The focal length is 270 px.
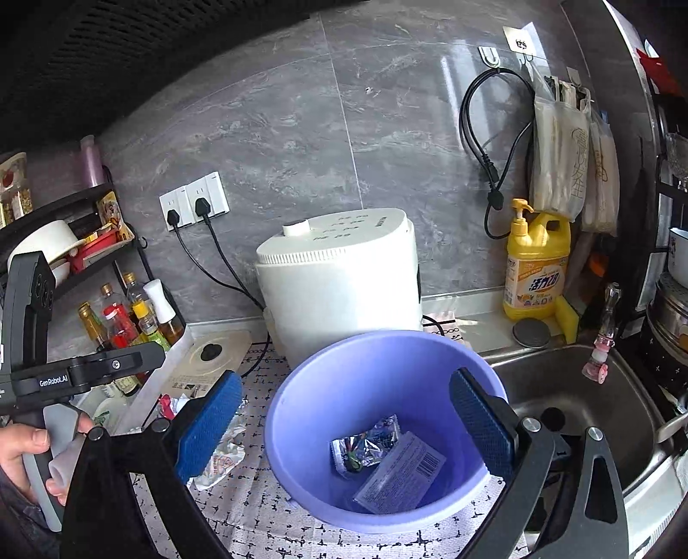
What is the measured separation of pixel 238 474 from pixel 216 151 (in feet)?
1.861

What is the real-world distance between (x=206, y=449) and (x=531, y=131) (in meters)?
0.604

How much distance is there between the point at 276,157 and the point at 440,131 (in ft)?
0.981

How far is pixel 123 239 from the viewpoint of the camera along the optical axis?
0.485 m

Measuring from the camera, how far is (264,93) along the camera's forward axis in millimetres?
364

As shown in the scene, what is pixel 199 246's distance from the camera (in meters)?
0.523

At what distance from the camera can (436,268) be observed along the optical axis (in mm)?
502

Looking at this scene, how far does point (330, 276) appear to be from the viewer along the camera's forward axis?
267 millimetres

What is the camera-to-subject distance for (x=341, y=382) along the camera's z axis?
0.277m

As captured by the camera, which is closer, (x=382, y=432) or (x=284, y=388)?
(x=284, y=388)

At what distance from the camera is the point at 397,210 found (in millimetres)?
362

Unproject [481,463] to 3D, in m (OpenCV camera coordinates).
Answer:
(0.089, 0.110, 0.129)

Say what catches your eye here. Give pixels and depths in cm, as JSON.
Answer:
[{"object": "bin", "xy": [301, 430], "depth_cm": 23.3}]

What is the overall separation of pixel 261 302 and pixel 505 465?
0.567 m

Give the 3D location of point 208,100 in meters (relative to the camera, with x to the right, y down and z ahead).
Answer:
(-0.268, -0.385, 0.367)

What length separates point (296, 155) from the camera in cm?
42.3

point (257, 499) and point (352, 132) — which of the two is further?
point (352, 132)

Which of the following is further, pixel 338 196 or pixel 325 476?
pixel 338 196
